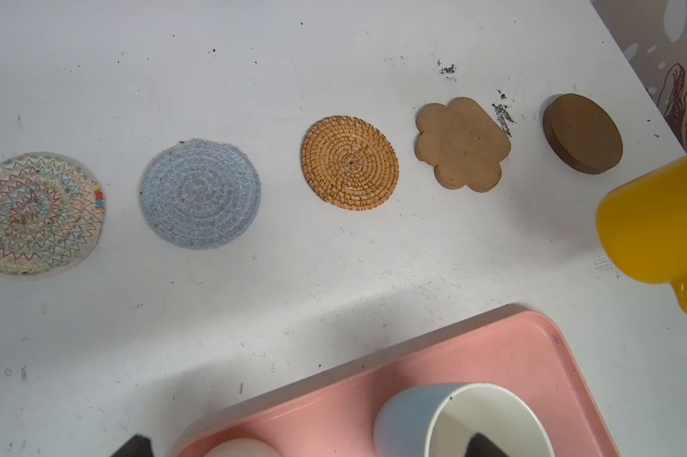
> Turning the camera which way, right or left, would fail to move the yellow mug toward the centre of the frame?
left
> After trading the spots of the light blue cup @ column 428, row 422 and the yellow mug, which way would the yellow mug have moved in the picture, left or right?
left
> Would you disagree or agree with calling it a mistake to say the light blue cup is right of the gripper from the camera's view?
disagree
